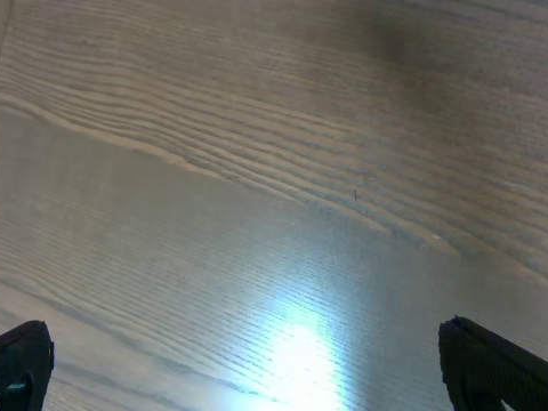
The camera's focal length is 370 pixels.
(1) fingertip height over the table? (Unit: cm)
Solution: 24.8cm.
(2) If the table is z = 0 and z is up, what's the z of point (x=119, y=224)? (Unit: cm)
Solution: 0.0cm.
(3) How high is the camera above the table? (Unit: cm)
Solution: 34.0cm.
